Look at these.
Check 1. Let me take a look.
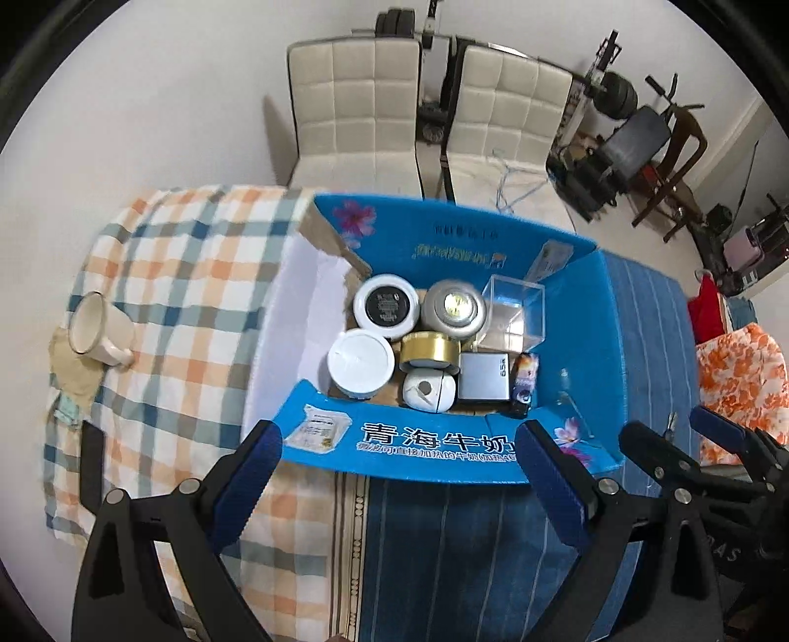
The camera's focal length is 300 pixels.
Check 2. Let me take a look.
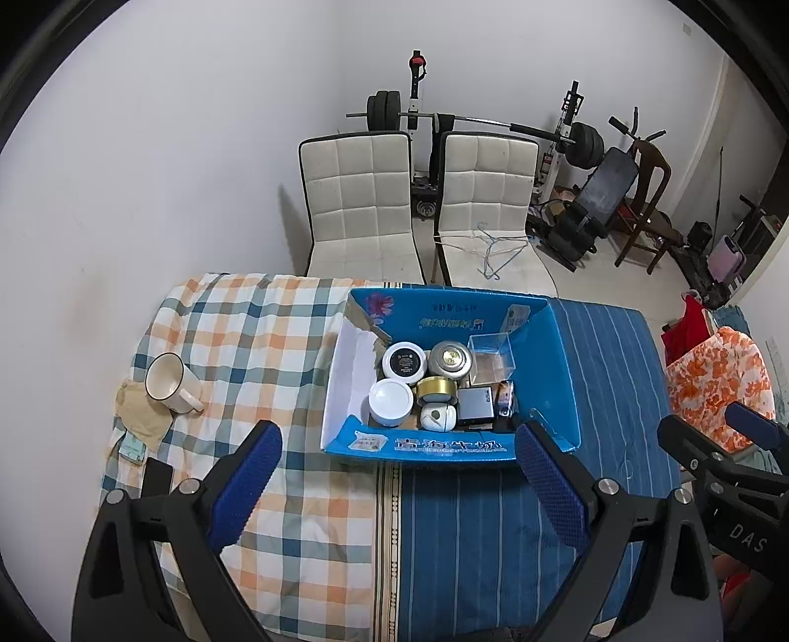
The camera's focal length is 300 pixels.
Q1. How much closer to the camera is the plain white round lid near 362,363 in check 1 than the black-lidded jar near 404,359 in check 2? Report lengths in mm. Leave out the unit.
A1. 195

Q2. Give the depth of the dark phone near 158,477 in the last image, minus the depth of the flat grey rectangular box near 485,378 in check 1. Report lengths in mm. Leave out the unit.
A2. 78

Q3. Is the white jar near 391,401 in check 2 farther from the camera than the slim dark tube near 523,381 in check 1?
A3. yes

